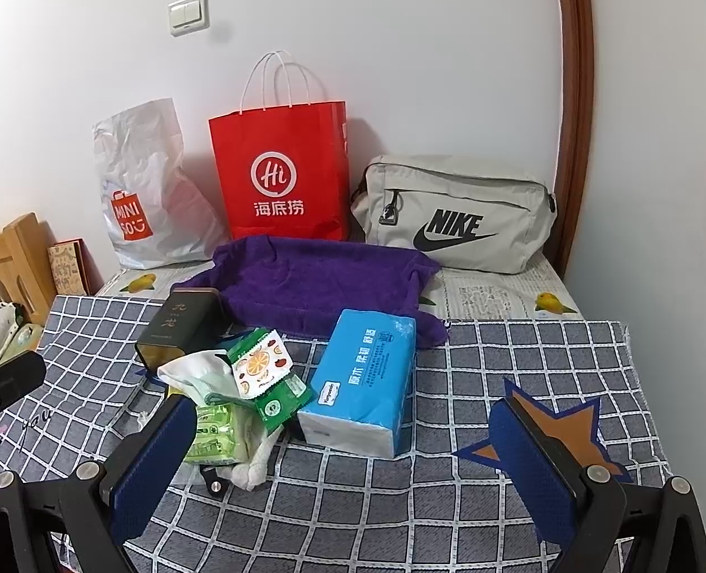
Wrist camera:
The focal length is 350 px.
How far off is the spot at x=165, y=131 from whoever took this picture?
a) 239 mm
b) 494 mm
b
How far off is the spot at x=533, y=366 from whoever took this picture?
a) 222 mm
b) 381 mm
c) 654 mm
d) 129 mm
b
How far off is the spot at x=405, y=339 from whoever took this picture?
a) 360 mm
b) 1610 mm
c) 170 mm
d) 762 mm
a
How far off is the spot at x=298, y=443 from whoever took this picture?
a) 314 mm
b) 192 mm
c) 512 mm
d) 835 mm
a
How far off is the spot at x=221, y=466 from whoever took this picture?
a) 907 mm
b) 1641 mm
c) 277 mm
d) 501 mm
c
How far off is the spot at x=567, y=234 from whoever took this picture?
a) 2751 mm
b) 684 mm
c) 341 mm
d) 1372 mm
b
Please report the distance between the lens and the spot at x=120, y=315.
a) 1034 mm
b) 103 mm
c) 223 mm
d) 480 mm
d
